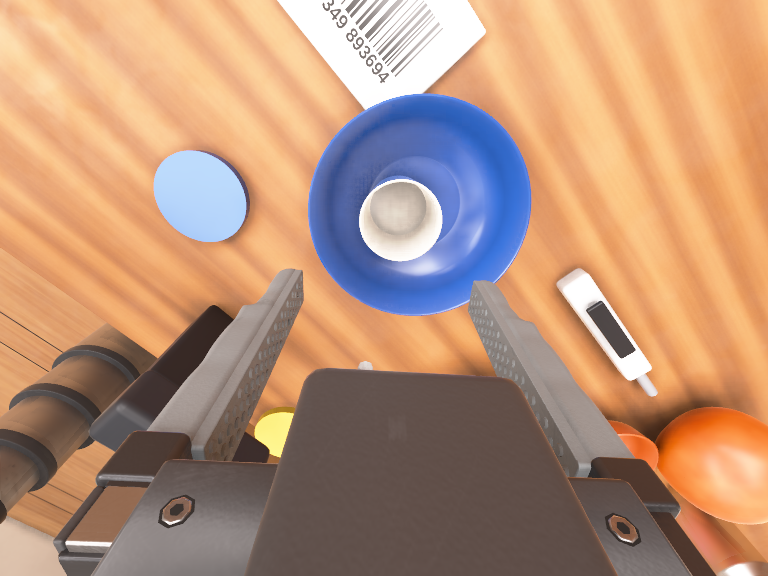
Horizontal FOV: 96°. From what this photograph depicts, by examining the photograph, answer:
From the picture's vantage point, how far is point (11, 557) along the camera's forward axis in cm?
182.4

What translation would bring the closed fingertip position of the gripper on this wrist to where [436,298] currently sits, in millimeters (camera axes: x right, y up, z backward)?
(48, -9, -162)

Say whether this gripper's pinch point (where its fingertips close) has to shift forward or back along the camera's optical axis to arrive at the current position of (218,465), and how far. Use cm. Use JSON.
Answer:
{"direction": "back", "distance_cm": 11.0}

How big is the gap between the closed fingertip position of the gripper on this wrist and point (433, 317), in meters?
0.232

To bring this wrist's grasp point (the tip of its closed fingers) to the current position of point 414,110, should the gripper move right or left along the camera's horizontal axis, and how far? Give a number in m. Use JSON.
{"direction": "right", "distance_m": 0.022}

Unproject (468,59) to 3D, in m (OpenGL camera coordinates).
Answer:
(0.070, 0.188, -0.287)

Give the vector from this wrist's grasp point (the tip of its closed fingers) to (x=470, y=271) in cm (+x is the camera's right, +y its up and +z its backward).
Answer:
(8.1, 1.7, -16.3)

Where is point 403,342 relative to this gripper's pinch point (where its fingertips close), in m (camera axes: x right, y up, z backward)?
(0.021, -0.062, -0.237)

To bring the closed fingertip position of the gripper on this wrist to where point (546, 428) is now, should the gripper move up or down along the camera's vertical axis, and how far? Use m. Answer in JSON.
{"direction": "down", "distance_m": 0.035}

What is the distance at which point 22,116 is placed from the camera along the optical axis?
30.4cm

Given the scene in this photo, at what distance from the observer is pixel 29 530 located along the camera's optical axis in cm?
193.0

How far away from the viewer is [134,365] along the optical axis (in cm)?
67.9

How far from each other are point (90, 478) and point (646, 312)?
2.448m

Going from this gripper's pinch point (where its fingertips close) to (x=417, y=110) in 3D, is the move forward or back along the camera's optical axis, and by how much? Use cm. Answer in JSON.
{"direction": "forward", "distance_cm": 9.9}

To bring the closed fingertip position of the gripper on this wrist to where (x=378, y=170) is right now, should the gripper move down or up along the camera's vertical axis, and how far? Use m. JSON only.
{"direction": "up", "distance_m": 0.108}

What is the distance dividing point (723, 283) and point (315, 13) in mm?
478

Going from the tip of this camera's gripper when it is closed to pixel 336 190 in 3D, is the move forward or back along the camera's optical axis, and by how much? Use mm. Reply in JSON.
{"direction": "forward", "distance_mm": 140}

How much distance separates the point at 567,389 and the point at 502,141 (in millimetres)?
221

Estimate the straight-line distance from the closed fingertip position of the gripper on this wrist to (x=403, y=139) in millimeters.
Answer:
184

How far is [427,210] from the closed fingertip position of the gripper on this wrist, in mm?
171
